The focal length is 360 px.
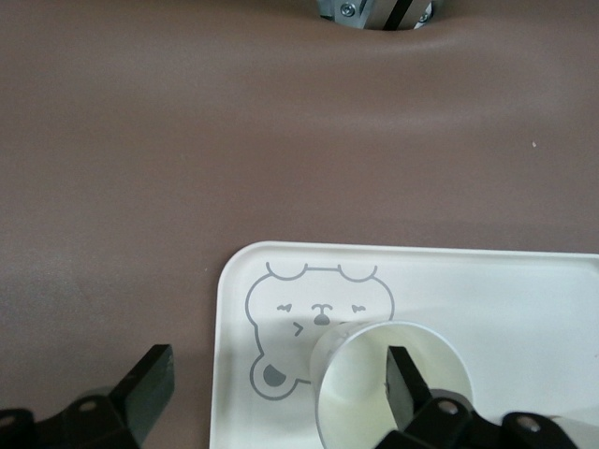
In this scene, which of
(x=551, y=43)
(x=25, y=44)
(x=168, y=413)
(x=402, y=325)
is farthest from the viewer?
(x=551, y=43)

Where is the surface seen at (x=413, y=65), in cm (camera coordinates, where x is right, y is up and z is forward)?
(8.7, 12.9, 28.4)

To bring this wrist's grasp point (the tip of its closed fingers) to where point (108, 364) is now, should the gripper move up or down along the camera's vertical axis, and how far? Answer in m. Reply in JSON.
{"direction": "down", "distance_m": 0.024}

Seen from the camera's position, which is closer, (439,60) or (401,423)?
(401,423)

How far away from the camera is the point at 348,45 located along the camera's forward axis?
0.278m

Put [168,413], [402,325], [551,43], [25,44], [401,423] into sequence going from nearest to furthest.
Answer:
1. [401,423]
2. [402,325]
3. [168,413]
4. [25,44]
5. [551,43]

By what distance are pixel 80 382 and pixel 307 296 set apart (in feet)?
0.502

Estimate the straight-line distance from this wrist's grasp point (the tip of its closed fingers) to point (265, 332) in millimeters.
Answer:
79

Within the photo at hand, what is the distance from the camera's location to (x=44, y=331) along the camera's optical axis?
228 mm

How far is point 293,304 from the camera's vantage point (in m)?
0.246

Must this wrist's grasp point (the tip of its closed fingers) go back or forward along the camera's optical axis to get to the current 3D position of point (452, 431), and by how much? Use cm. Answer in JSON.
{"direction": "back", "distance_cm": 6.9}

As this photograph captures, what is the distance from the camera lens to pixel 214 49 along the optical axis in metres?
0.267

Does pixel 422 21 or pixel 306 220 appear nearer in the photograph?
pixel 306 220

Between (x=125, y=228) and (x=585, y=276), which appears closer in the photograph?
(x=125, y=228)

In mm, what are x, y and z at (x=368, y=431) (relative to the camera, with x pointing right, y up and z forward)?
(42, -131, 232)

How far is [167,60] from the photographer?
0.858ft

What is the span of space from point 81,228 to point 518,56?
14.19 inches

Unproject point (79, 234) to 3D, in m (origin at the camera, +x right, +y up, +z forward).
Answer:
(-0.148, -0.004, 0.238)

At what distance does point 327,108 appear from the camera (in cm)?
27.1

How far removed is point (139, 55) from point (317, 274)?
202 millimetres

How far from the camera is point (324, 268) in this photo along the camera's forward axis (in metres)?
0.252

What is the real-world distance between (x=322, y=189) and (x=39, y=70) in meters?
0.213

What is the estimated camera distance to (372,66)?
280 millimetres

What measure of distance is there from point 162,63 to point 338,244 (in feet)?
0.597

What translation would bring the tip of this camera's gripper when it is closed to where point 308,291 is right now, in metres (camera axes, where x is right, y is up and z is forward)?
(0.014, 0.019, 0.084)

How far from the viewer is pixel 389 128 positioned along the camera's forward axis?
0.905 ft

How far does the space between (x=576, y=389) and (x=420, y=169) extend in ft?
0.648
